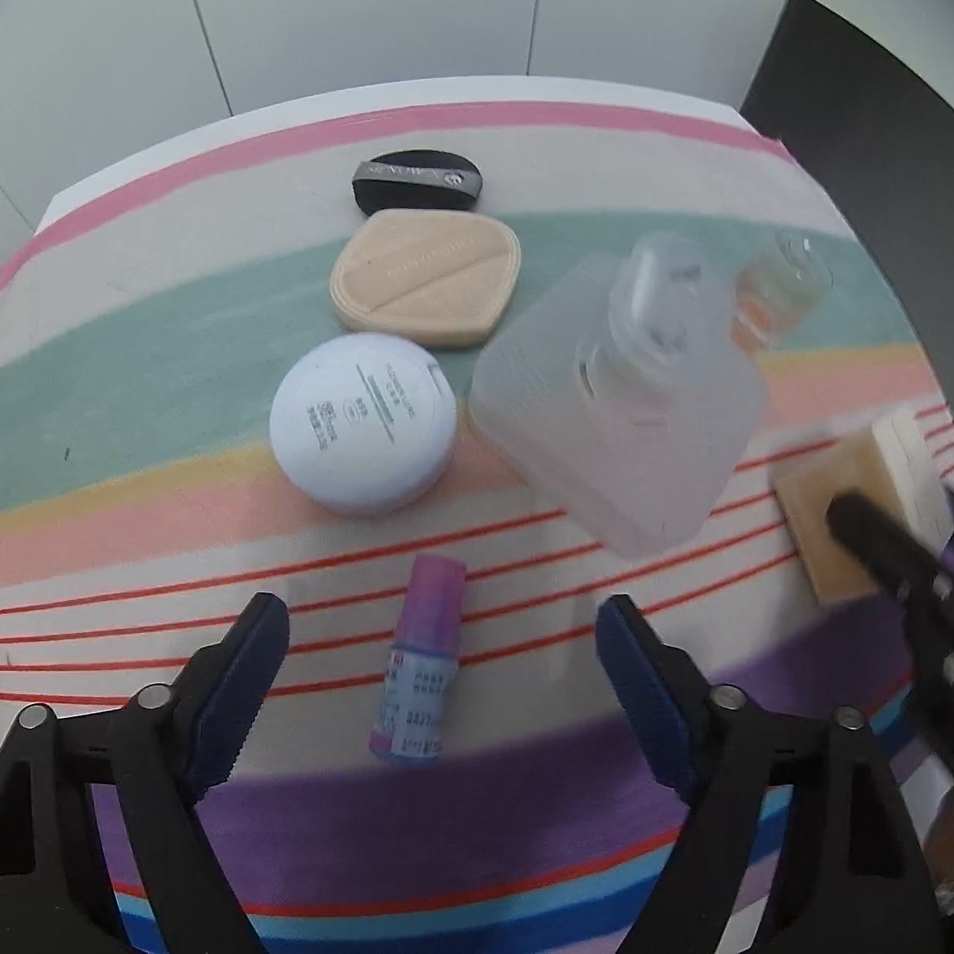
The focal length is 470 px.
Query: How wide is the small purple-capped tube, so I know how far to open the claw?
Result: Around 1.8 cm
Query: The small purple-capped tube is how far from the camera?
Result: Around 11.2 cm
